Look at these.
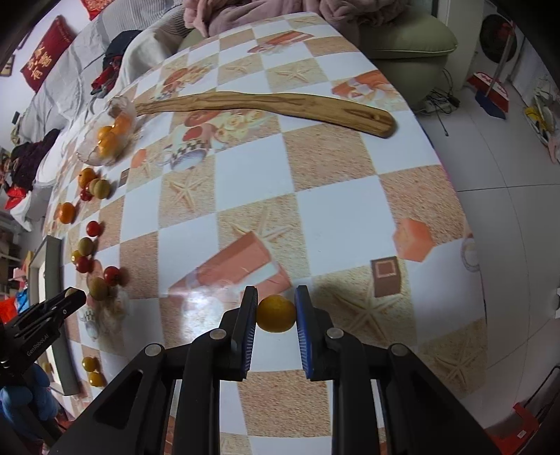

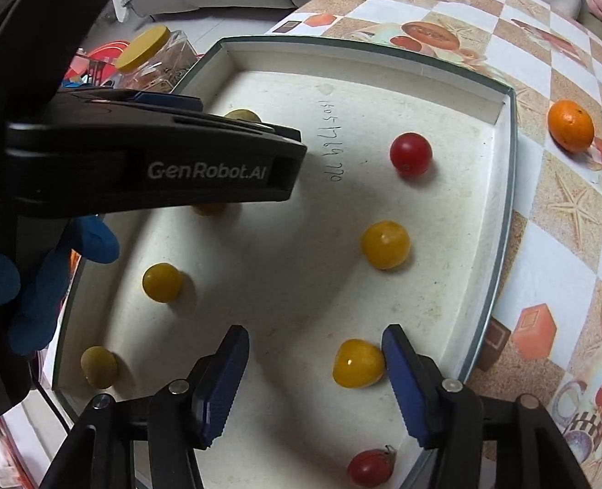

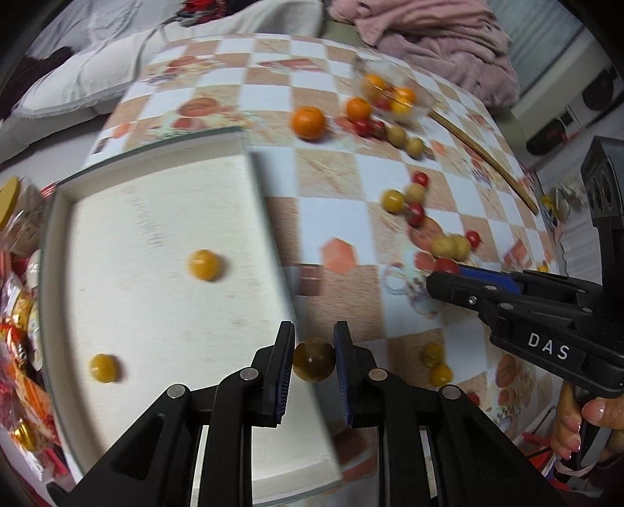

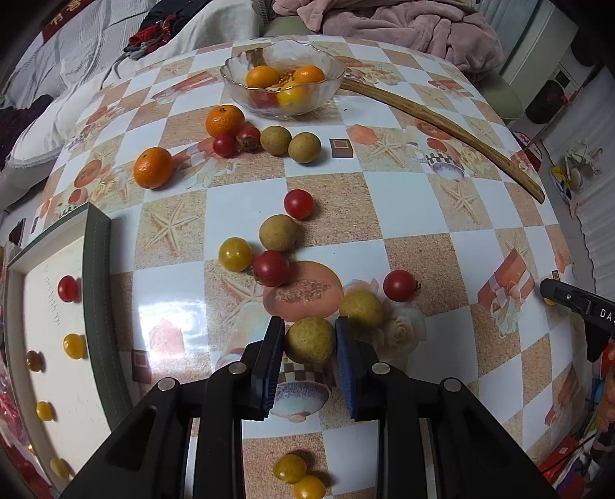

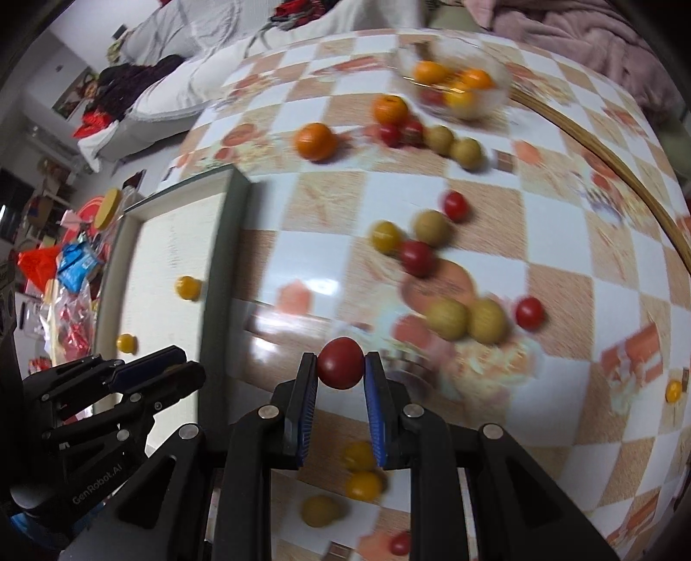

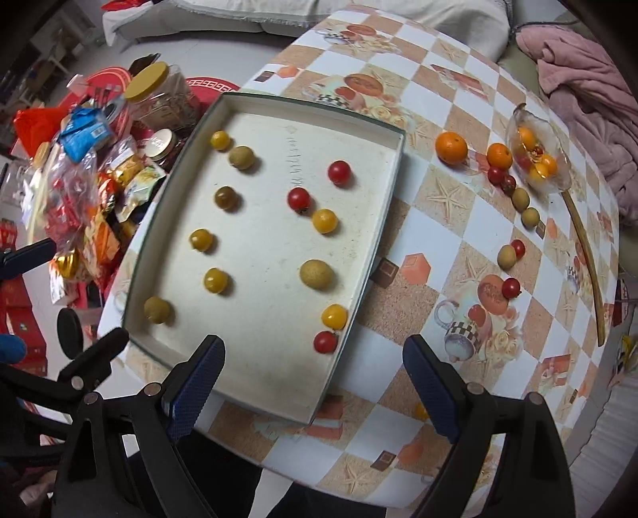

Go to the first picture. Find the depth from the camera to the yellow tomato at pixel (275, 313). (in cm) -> roughly 10.7 centimetres
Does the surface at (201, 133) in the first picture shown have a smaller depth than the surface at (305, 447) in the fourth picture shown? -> no
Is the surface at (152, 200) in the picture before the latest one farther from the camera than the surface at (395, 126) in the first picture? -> yes
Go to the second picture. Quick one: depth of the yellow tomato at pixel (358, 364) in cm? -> roughly 10.8 centimetres
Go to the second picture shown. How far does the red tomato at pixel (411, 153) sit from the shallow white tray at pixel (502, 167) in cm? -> roughly 5.1 centimetres
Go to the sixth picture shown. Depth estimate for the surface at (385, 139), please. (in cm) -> roughly 22.3 centimetres
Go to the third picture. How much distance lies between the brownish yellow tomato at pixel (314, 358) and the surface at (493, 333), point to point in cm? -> roughly 8.3 centimetres
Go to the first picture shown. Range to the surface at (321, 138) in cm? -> roughly 16.7 centimetres
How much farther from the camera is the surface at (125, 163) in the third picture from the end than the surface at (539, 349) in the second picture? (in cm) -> 8.3 centimetres
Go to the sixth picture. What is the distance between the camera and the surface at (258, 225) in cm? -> roughly 22.7 centimetres
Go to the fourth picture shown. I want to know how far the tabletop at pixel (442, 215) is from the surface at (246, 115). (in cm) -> roughly 21.7 centimetres
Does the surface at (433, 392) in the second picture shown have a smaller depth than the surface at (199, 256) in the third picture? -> yes
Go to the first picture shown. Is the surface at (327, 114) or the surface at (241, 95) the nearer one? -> the surface at (327, 114)
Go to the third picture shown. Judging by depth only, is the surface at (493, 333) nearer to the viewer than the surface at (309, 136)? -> yes
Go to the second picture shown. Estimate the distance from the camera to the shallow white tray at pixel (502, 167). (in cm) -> roughly 11.4 centimetres
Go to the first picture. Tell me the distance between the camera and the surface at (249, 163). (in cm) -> roughly 17.7 centimetres
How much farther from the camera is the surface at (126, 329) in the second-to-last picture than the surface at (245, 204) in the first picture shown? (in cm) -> 7.9 centimetres
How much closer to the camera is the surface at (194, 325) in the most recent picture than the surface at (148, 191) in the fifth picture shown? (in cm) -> 108.6 centimetres
